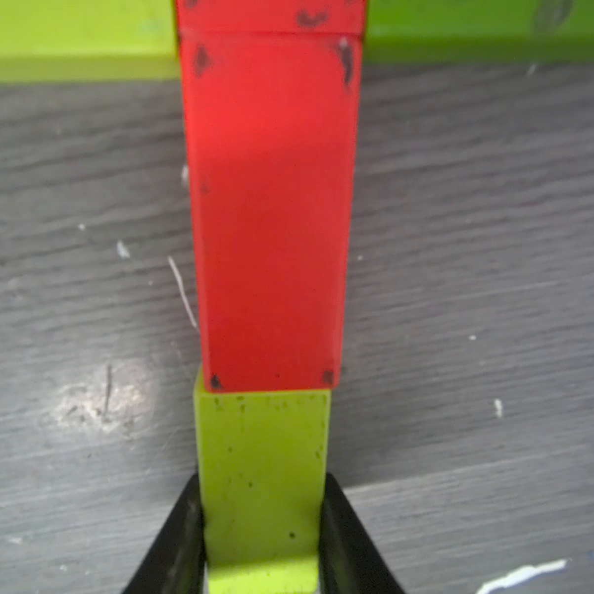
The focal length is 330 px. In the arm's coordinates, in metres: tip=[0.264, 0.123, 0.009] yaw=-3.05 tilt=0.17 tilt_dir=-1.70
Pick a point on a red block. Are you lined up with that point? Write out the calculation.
Red block: pixel (286, 306)
Where the gripper would land: (269, 489)
Error right in the picture ≈ 0.002 m
Error up in the picture ≈ 0.056 m
Picture right, in the arm's axes = (cos(yaw), sin(yaw)) = (cos(-3.05), sin(-3.05)) = (-0.996, -0.091)
Picture up, in the arm's axes = (-sin(yaw), cos(yaw)) = (0.091, -0.996)
Move = error right * picture right + error up * picture up = 0.002 * (-0.996, -0.091) + 0.056 * (0.091, -0.996) = (0.003, -0.056) m
New position = tip + move = (0.264, 0.123) + (0.003, -0.056) = (0.267, 0.067) m
Length of the move = sqrt(0.003^2 + (-0.056)^2) = 0.056 m
Lined up (within 0.02 m)? 0.056 >= 0.02, so no
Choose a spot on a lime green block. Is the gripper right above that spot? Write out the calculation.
Lime green block: pixel (260, 431)
Where the gripper would land: (269, 489)
Error right in the picture ≈ -0.003 m
Error up in the picture ≈ 0.029 m
Picture right, in the arm's axes = (cos(yaw), sin(yaw)) = (cos(-3.05), sin(-3.05)) = (-0.996, -0.091)
Picture up, in the arm's axes = (-sin(yaw), cos(yaw)) = (0.091, -0.996)
Move = error right * picture right + error up * picture up = -0.003 * (-0.996, -0.091) + 0.029 * (0.091, -0.996) = (0.006, -0.029) m
New position = tip + move = (0.264, 0.123) + (0.006, -0.029) = (0.270, 0.094) m
Length of the move = sqrt(0.006^2 + (-0.029)^2) = 0.030 m
Lined up (within 0.02 m)? 0.030 >= 0.02, so no
